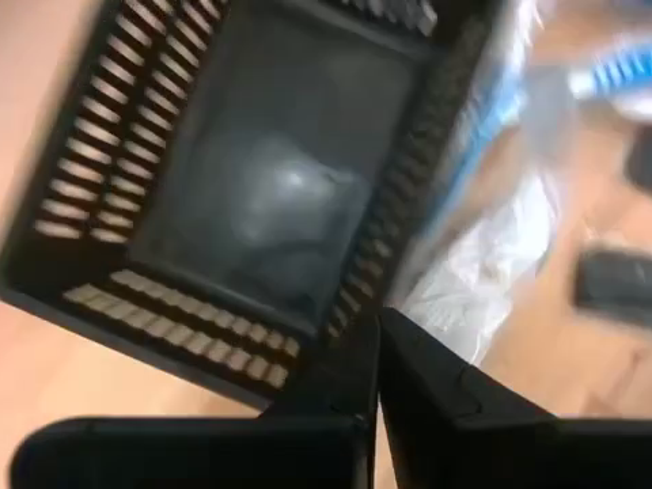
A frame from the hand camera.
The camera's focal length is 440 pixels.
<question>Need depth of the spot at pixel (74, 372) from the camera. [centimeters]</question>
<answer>17.9 centimeters</answer>
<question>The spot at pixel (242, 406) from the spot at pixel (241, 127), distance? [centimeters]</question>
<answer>11.3 centimeters</answer>
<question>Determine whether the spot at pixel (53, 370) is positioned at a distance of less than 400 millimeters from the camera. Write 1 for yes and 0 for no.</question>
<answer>1</answer>
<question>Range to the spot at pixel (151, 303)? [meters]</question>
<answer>0.156 meters</answer>
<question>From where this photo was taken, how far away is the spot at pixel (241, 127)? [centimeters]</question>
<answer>18.1 centimeters</answer>
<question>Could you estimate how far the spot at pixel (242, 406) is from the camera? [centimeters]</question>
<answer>17.6 centimeters</answer>
